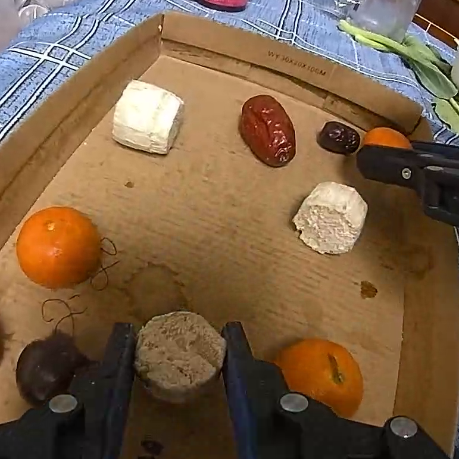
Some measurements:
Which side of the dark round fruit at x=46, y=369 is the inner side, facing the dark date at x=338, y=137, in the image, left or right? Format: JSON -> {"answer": "right"}
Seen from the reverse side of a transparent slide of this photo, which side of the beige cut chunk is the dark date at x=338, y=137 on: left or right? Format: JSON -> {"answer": "left"}
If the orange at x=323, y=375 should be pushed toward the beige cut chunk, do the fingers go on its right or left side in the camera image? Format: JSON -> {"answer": "right"}
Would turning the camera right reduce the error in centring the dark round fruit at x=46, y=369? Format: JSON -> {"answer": "no"}
